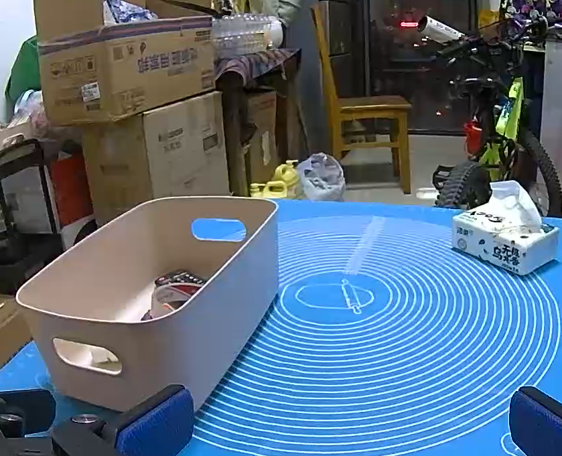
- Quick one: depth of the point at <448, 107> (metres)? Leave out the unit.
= 3.4
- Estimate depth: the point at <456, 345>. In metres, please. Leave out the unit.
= 0.5
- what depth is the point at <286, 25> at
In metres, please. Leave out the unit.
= 2.2
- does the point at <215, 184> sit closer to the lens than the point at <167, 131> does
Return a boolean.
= false
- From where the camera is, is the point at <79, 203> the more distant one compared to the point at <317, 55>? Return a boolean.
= false
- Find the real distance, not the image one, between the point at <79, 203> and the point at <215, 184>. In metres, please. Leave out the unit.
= 0.4
